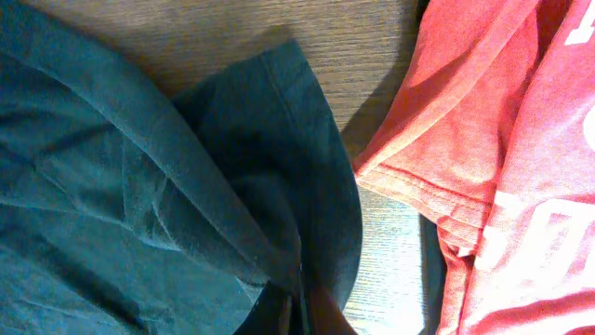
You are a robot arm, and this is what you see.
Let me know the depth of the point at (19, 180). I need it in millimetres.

266 millimetres

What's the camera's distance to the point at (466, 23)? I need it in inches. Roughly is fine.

6 inches

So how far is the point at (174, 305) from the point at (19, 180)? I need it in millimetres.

177 millimetres

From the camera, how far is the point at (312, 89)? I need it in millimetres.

195 millimetres

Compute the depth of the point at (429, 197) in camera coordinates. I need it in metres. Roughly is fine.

0.18 metres

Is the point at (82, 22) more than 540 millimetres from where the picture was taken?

No

